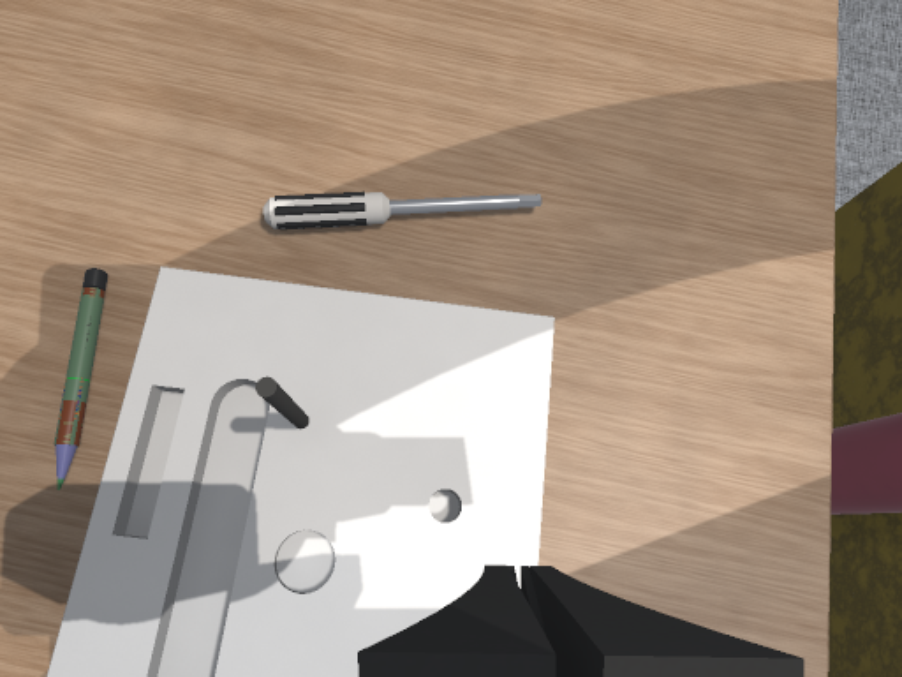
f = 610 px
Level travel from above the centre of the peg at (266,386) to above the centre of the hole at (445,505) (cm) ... 6
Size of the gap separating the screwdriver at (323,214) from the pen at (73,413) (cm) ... 7
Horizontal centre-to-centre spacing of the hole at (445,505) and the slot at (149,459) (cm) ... 11
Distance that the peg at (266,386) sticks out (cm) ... 6
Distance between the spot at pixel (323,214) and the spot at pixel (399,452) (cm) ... 10
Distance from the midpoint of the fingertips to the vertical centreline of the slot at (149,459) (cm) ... 12
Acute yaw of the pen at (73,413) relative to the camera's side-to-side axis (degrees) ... 90
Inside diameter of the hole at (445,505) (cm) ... 1
